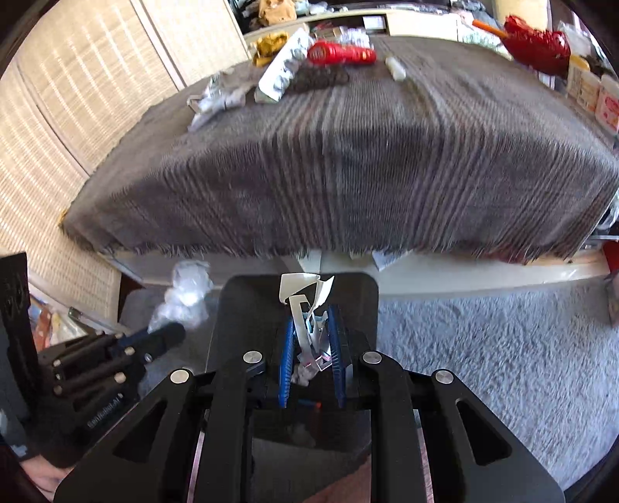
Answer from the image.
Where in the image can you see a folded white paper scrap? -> (296, 282)
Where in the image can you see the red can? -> (339, 54)
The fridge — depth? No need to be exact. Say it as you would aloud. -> not in frame
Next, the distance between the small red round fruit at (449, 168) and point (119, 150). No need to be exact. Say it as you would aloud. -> no small red round fruit in view
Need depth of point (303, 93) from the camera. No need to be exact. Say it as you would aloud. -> twenty centimetres
